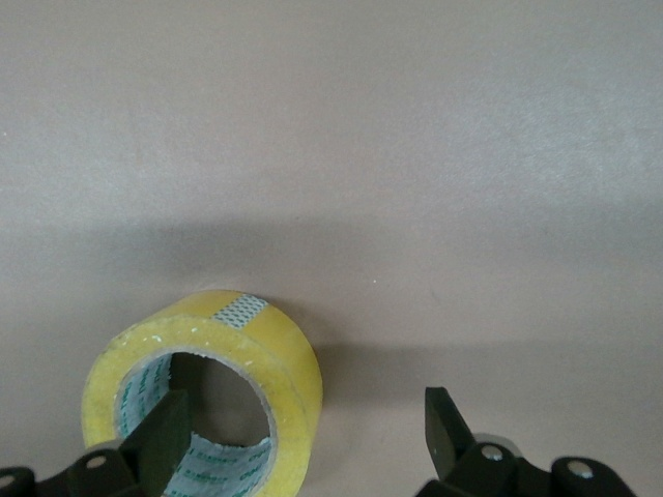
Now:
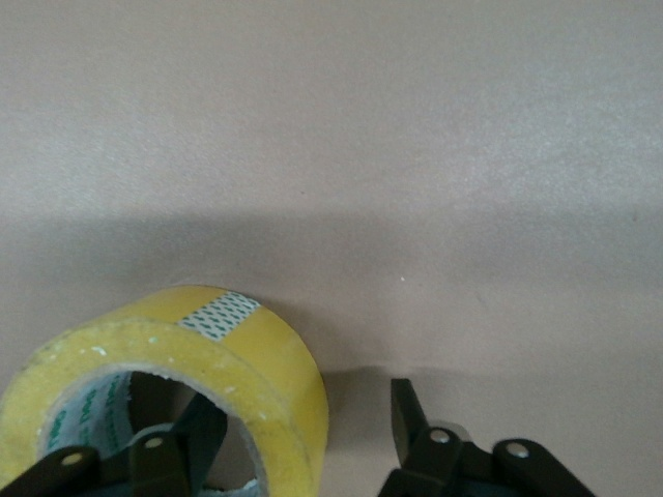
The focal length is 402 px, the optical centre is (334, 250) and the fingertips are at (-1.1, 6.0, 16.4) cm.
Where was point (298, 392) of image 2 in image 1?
[297, 364]
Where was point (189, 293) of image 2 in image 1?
[215, 296]
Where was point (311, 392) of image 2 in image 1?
[306, 364]
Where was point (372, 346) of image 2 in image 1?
[354, 332]
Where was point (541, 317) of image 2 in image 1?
[480, 307]
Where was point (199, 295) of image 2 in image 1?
[223, 297]
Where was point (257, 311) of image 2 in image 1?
[266, 308]
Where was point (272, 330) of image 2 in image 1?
[278, 322]
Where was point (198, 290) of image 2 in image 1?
[221, 293]
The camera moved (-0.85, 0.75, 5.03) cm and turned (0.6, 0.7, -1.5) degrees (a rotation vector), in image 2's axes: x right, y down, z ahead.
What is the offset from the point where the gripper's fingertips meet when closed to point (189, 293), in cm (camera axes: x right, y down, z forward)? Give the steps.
Same point in image 1: (215, 296)
Lens distortion: small, but the parallax is too slight for a reliable depth
Depth ≈ 15.1 cm
Right of the camera = (x − centre x) × depth / focal length = (189 − 334) × 15.1 / 402 = -5.4 cm
Down from the camera = (y − centre y) × depth / focal length = (293 − 250) × 15.1 / 402 = 1.6 cm
Offset = (right, down, depth) − fingertips = (-5.4, 1.6, 15.1) − (-1.1, 6.0, 16.4) = (-4.3, -4.4, -1.3) cm
Between the fingers? no
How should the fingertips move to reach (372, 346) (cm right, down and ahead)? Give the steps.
Same point in image 1: (354, 332)
Lens distortion: small
Corrected for the turn = (354, 332) rotated by (-0.6, -0.7, 1.5) degrees = (347, 337)
Parallax in x = 347 − 372 = -25 px
Pixels from centre = 347 − 334 = 13 px
Depth = (focal length × move right − pixels from centre × move ahead) / parallax = (402 × (-0.85) − 13 × 5.03) / (-25) = (-341.7 − 65.39) / (-25) = -407.09 / (-25) = 16.3 cm
Right of the camera = (x − centre x) × depth / focal length = (372 − 334) × 16.3 / 402 = 1.5 cm
Down from the camera = (y − centre y) × depth / focal length = (346 − 250) × 16.3 / 402 = 3.9 cm
Offset = (right, down, depth) − fingertips = (1.5, 3.9, 16.3) − (-1.1, 6.0, 16.4) = (2.6, -2.1, -0.1) cm
Between the fingers? no
